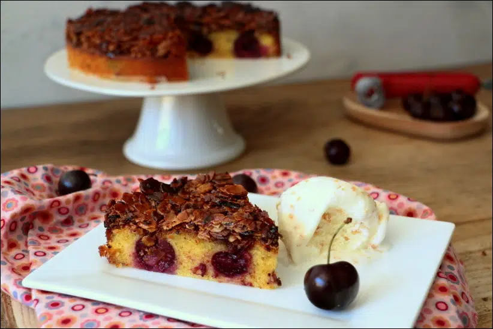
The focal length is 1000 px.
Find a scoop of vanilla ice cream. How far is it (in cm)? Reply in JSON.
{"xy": [326, 216], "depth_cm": 53.8}
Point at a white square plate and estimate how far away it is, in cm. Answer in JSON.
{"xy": [250, 304], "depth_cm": 48.8}
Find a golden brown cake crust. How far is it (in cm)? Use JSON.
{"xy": [194, 211], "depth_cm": 52.3}
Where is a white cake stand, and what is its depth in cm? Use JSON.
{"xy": [185, 107], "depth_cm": 82.8}
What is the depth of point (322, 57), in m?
1.10
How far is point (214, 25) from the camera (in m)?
0.91
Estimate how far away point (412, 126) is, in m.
0.90
